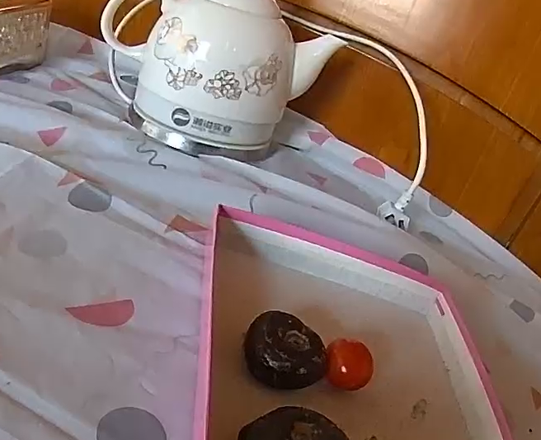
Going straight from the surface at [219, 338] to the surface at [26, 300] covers 0.11 metres.
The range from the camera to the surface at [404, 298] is 0.38 metres.
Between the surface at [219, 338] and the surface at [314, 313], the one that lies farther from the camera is the surface at [314, 313].
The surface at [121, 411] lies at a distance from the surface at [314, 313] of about 0.16 metres.
